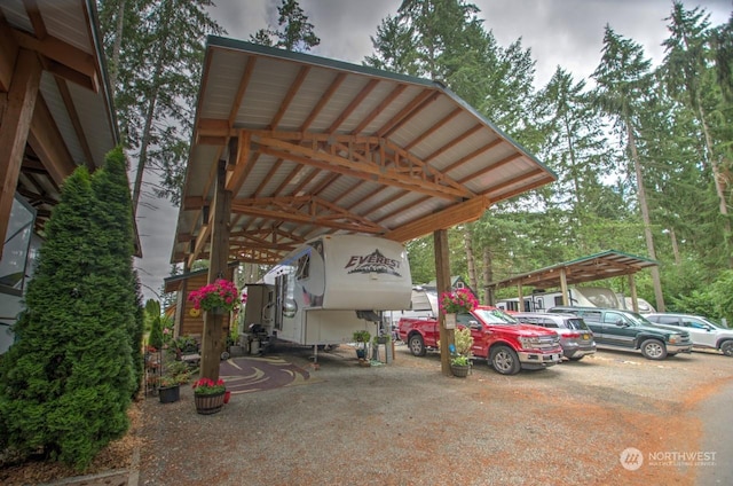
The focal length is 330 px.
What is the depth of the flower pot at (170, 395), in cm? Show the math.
Edge pixels: (158, 394), (180, 394)
Real size ≈ 34.9 cm
Size in the image = 180 − 158 = 22 px
Depth = focal length × real size ÷ size in the image = 330 × 34.9 ÷ 22 = 523.5 cm
